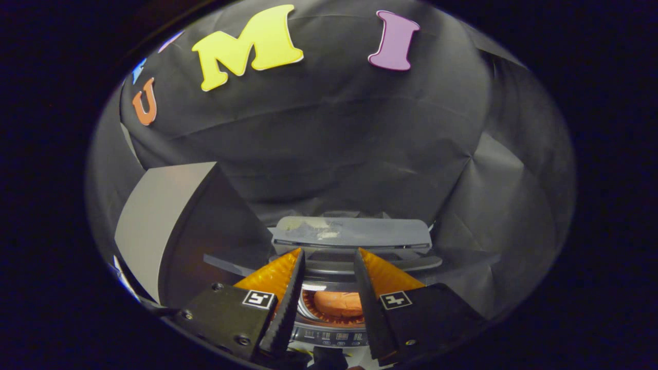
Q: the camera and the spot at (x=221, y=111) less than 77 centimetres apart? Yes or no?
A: Yes.
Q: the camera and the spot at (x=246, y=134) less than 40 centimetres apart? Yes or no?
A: No.
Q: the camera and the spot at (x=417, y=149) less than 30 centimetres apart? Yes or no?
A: No.
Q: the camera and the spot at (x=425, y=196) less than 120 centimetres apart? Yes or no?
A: Yes.
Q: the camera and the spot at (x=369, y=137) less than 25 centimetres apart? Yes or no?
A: No.
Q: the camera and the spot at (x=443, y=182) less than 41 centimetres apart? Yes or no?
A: No.
